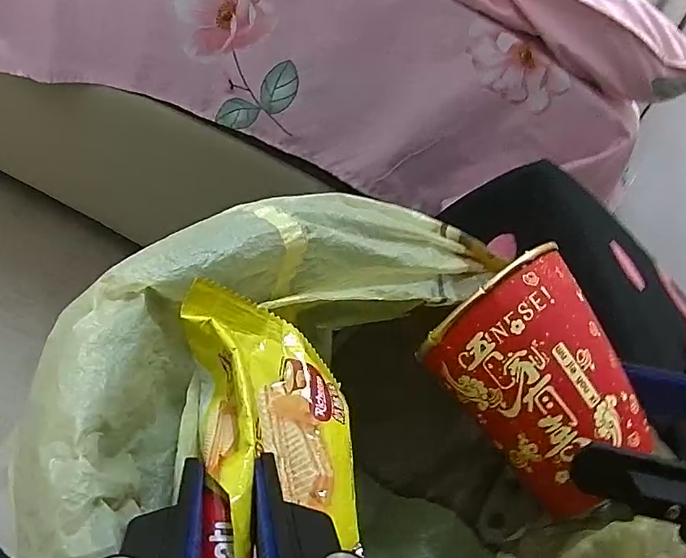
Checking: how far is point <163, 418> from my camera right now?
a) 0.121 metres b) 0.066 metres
a) 0.121 metres
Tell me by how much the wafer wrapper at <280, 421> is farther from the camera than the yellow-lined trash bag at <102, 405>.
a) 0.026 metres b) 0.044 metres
a) 0.026 metres
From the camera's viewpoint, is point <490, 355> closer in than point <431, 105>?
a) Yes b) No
a) Yes
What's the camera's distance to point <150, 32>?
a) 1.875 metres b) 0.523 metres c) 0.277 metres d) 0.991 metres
b) 0.523 metres
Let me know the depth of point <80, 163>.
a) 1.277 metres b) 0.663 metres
b) 0.663 metres
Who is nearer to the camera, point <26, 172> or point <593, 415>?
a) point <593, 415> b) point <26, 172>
a) point <593, 415>
